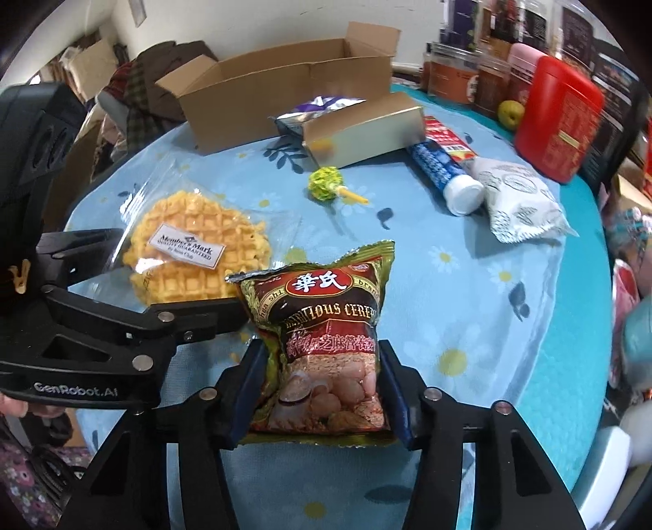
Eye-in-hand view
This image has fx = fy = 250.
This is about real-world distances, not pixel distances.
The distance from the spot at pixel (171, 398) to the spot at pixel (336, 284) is 11.4 cm.
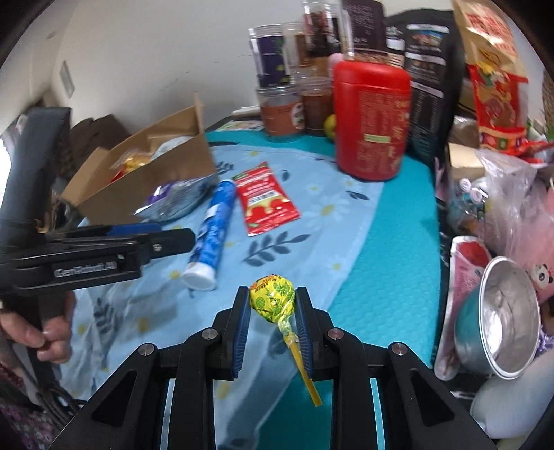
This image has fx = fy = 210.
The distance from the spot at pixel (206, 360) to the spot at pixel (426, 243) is 20.8 cm.
